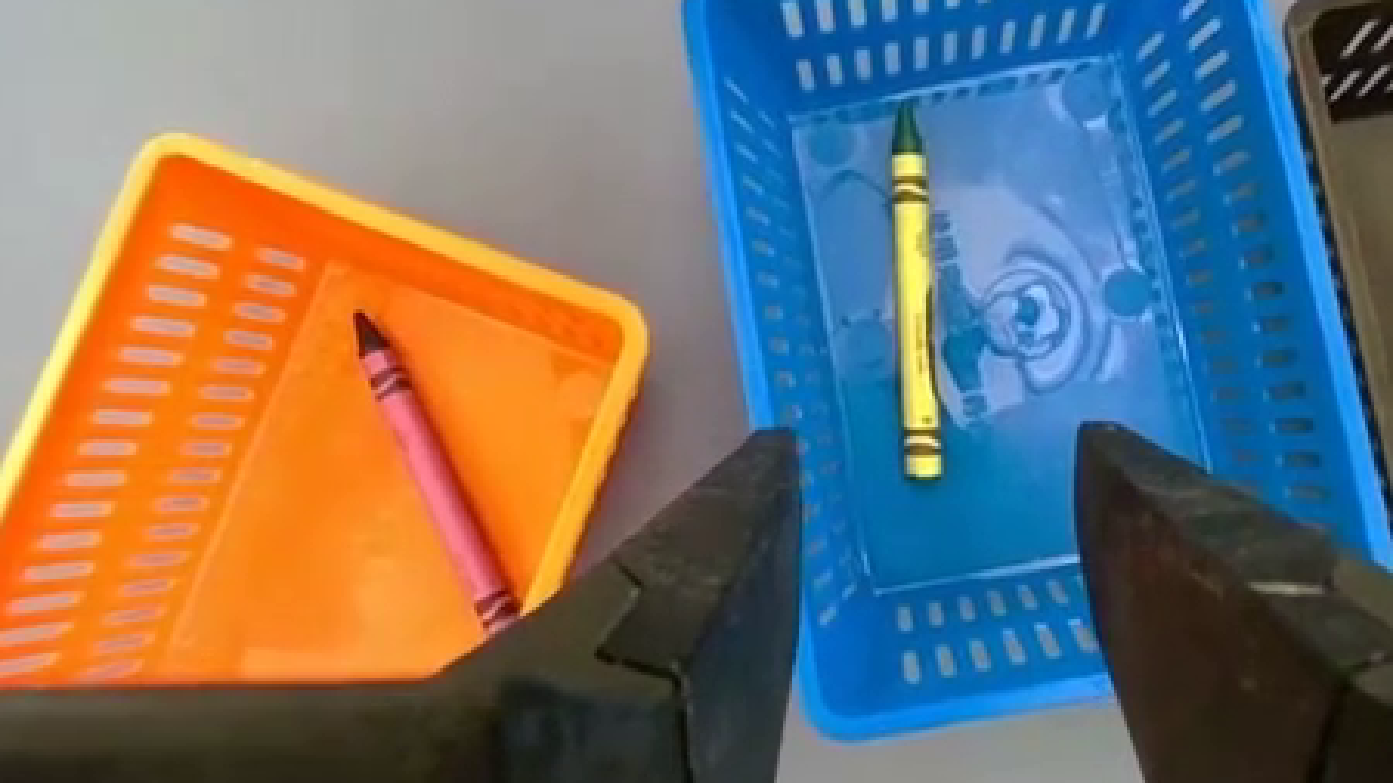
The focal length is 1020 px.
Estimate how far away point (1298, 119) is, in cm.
20.0
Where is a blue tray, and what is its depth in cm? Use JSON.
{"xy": [1060, 23], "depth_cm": 23.7}
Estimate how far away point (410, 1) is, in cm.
26.4
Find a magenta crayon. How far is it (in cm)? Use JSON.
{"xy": [431, 475], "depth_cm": 24.2}
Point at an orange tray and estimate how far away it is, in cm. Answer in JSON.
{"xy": [205, 549], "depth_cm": 25.0}
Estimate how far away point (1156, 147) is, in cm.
24.3
